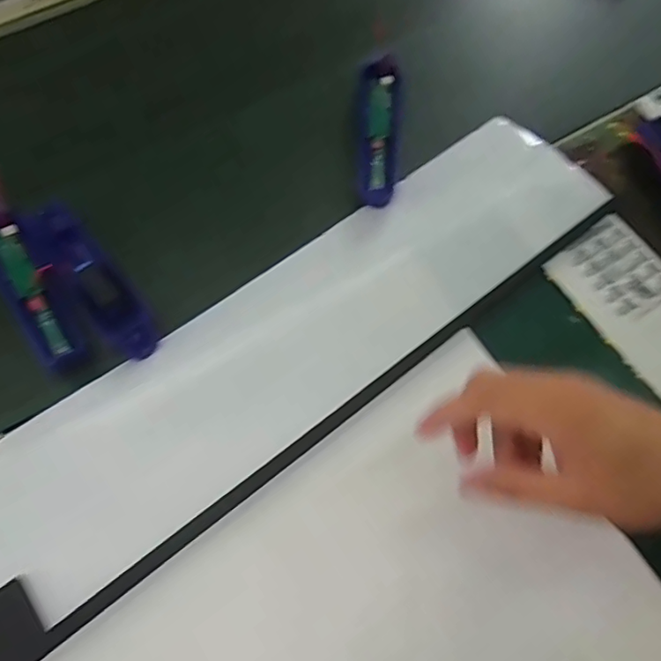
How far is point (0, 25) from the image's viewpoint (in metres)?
0.561

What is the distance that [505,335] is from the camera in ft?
1.381

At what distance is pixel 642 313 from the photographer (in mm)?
423

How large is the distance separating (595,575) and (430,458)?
0.128 metres

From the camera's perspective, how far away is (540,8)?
67.8 cm

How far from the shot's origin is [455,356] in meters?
0.420

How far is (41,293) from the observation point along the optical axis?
0.441m

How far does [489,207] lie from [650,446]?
239 mm

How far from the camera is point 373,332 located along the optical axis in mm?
440

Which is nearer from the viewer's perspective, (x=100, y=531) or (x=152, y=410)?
(x=100, y=531)

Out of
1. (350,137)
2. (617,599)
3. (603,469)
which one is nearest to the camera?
(603,469)

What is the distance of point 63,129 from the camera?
1.711 ft

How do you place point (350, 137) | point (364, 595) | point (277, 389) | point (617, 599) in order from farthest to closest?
point (350, 137) > point (277, 389) > point (364, 595) > point (617, 599)

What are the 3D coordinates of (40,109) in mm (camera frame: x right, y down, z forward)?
(-267, -204, 510)

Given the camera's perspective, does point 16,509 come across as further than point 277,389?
No

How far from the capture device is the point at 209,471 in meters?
0.424

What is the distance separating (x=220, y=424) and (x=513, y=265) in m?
0.261

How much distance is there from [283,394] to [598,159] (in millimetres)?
348

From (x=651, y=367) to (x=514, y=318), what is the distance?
0.338ft

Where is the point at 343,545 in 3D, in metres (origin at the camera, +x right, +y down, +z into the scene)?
(0.010, 0.161, 0.414)

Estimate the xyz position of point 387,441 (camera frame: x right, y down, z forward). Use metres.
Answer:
(0.044, 0.085, 0.423)

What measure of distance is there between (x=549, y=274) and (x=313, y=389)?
0.210 m

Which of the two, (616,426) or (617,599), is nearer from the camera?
(616,426)
